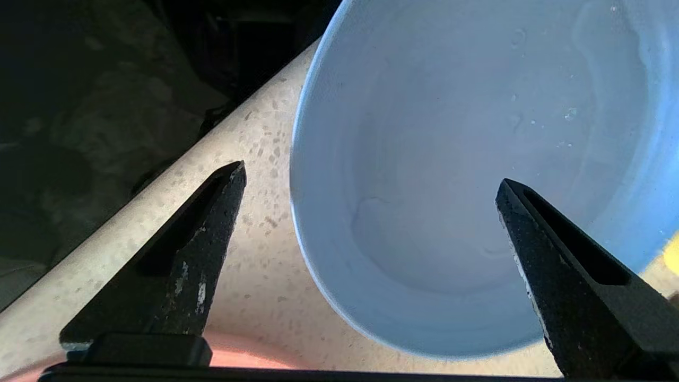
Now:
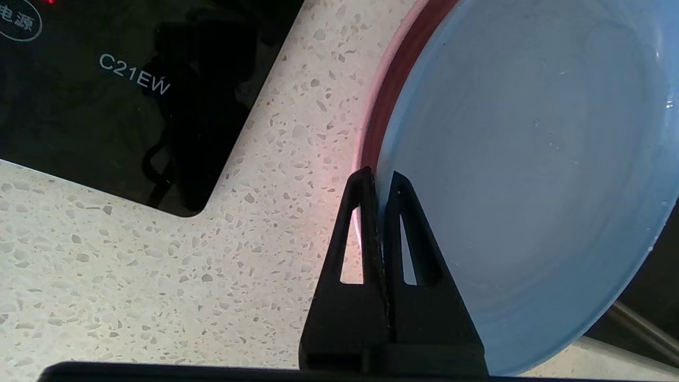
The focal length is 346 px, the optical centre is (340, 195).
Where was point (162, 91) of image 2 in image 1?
out of view
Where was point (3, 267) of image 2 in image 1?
out of view
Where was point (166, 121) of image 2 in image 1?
out of view
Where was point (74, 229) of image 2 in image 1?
out of view
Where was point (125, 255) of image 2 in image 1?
out of view
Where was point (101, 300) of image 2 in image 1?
out of view
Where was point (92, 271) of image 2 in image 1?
out of view
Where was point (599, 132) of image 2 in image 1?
out of view
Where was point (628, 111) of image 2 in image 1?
out of view
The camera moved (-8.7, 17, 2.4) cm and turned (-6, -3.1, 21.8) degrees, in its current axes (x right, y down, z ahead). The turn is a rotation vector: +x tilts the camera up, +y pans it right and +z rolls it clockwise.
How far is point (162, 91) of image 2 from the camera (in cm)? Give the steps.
Same point in image 1: out of view, so can't triangulate
Estimated depth ≈ 12.8 cm
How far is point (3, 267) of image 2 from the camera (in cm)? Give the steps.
Same point in image 1: out of view, so can't triangulate
Estimated depth ≈ 13.3 cm
